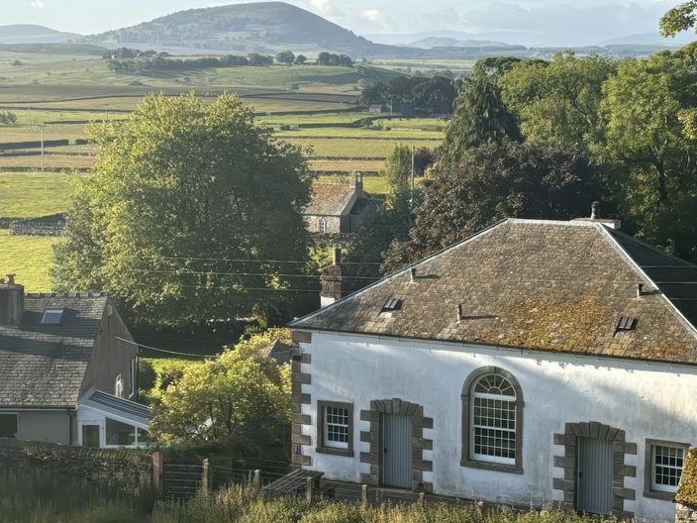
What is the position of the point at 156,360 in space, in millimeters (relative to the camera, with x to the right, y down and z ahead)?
(-9745, 5015, 57041)

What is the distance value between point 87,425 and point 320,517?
15.1m

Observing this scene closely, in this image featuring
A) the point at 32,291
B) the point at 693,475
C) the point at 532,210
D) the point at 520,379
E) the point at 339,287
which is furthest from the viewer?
the point at 32,291

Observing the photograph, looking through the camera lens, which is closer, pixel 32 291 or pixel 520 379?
pixel 520 379

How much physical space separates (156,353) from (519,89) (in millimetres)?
31306

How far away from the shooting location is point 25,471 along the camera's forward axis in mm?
29767

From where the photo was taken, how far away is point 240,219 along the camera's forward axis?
64128mm

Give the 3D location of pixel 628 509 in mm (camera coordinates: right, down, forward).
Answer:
(6567, 5821, 26034)

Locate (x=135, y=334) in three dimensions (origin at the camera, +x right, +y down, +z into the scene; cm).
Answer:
(-1223, 418, 6436)

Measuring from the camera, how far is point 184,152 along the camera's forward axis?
6336 cm

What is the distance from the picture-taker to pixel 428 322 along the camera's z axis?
28.7 m

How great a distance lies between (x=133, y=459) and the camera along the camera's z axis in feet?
94.4

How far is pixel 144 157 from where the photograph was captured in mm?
63545

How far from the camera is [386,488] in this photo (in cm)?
2908

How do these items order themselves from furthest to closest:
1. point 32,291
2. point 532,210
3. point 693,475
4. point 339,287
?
point 32,291 > point 532,210 > point 339,287 > point 693,475

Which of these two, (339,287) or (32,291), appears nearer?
(339,287)

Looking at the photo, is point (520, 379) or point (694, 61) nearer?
point (520, 379)

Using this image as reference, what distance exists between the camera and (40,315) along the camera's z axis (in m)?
40.2

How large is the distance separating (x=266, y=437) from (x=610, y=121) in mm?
29706

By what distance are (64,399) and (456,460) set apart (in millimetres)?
14849

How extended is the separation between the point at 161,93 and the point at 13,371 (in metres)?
37.8

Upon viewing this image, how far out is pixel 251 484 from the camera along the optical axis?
27663mm

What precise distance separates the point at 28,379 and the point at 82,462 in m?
8.99
